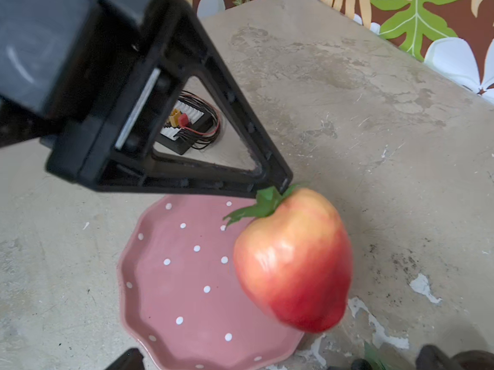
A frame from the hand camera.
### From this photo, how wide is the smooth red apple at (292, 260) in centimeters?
5.6

